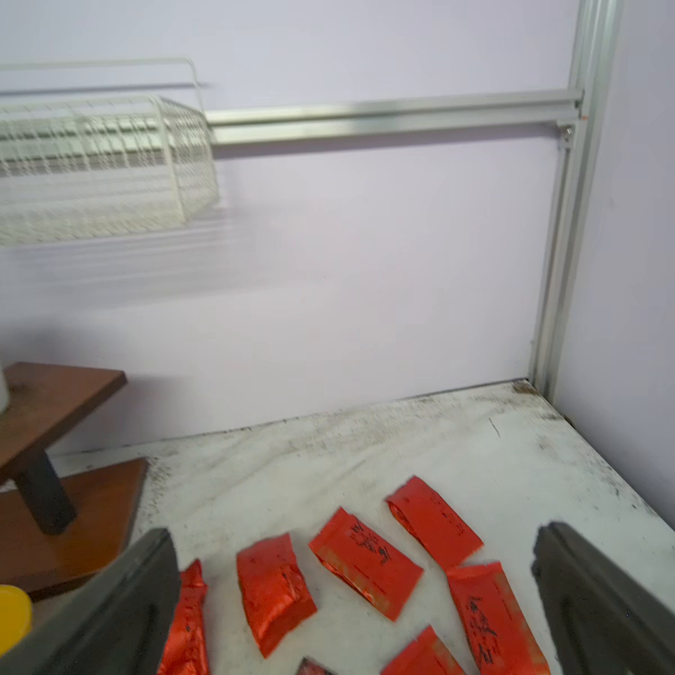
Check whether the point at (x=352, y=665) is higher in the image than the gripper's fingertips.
no
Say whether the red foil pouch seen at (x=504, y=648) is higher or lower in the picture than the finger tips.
lower
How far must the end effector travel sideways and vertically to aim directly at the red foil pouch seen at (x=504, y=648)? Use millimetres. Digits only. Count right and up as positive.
(+117, -254)
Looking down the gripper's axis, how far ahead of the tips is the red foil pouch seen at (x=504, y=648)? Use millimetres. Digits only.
101
